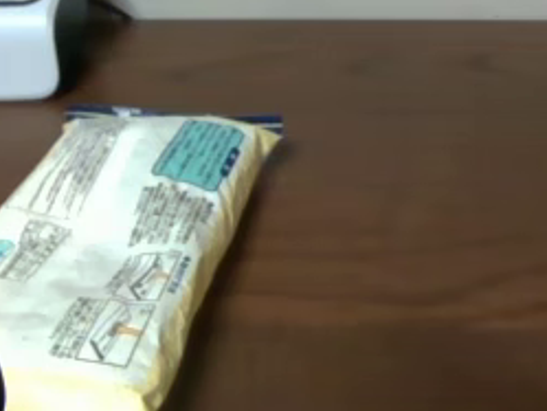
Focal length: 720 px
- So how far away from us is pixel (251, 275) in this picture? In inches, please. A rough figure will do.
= 14
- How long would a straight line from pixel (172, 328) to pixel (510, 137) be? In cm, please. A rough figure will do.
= 25
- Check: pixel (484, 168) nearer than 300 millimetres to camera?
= Nope.
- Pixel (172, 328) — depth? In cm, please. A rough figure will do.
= 28
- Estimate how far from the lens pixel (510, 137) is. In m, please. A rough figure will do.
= 0.43
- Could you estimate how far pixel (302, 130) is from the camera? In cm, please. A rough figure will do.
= 46
